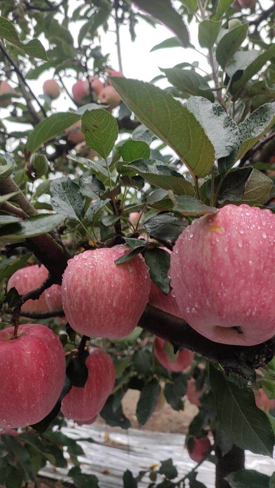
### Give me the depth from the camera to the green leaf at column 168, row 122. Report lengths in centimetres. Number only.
31.5

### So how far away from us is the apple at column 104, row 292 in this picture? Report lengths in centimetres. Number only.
39.0

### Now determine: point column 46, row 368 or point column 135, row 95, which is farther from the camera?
point column 46, row 368

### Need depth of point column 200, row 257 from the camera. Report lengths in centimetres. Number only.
32.5

